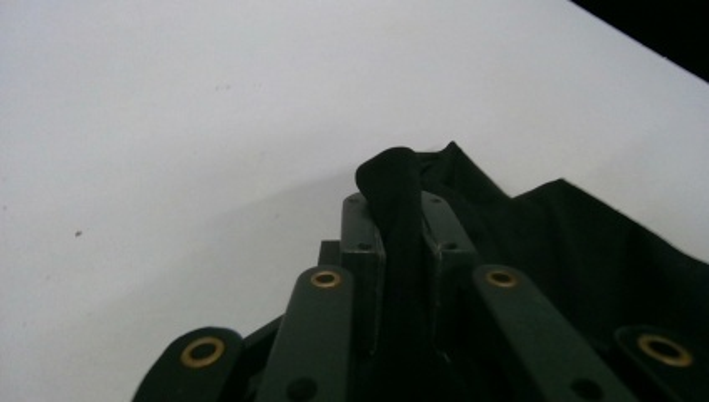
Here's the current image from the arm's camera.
depth of the point at <119, 168>
(Unit: mm) Number only. 158
From this vantage point, how far off is the point at <139, 325> (mm)? Number only. 123
Compare the depth of the point at <293, 171> and the point at <457, 17>; which is closer to the camera? point at <293, 171>
